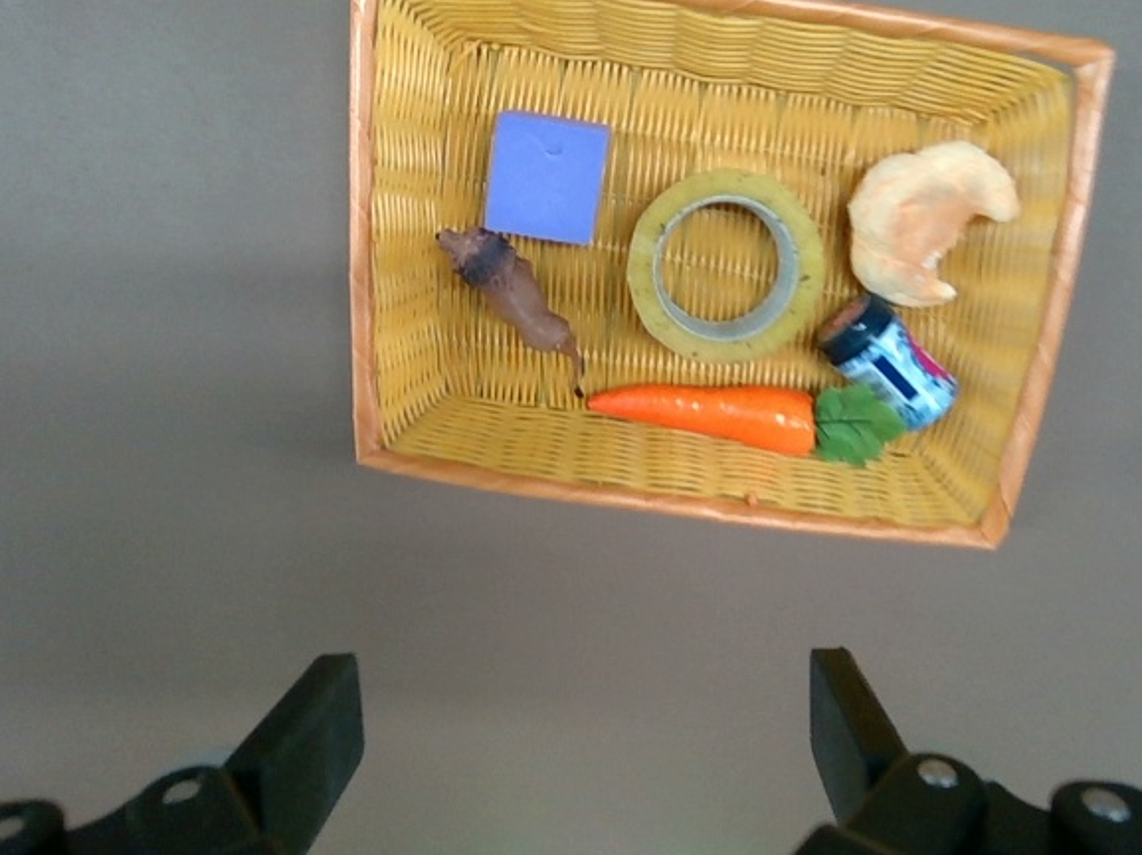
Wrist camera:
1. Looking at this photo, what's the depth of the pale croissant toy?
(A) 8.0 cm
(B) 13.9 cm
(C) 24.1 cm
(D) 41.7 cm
(D) 41.7 cm
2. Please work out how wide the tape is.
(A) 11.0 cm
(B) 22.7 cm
(A) 11.0 cm
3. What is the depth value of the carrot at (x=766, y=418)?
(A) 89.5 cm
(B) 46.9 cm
(B) 46.9 cm
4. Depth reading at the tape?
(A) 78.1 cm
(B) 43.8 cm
(B) 43.8 cm
